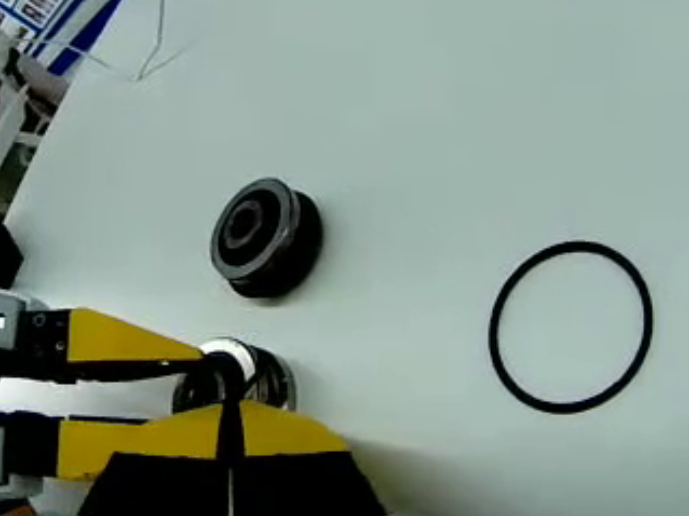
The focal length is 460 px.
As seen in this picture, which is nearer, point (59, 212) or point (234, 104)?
point (234, 104)

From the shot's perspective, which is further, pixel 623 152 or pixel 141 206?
pixel 141 206

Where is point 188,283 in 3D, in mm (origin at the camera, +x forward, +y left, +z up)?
(204, 72, -13)

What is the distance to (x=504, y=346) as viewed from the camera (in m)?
0.114

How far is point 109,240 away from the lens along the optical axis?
27.6 centimetres

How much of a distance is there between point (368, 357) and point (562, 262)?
0.205ft

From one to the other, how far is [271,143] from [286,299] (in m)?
0.084

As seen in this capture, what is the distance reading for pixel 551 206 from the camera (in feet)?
0.394

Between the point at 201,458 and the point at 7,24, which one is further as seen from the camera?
the point at 7,24

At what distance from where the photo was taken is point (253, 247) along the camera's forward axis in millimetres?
156

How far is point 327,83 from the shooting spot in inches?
8.02

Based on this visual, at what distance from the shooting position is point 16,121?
62.90 inches

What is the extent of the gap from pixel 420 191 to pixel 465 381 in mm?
64

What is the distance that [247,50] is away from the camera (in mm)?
269

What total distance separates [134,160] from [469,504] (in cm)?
30.9

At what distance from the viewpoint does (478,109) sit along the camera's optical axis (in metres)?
0.147

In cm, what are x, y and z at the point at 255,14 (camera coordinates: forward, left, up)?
(28.7, 5.7, 17.3)
